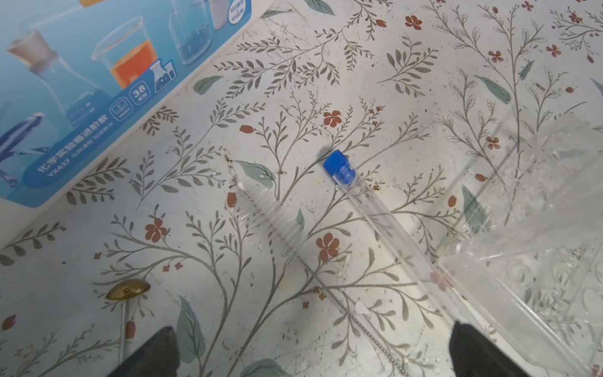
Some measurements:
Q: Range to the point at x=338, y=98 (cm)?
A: 21.7 cm.
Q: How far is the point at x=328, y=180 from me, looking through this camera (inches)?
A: 7.6 in.
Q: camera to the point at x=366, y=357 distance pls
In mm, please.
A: 160 mm.
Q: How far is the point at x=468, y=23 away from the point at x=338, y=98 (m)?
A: 0.155 m.
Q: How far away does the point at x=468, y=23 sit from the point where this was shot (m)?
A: 0.253 m.
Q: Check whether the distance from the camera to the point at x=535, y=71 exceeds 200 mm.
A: Yes.
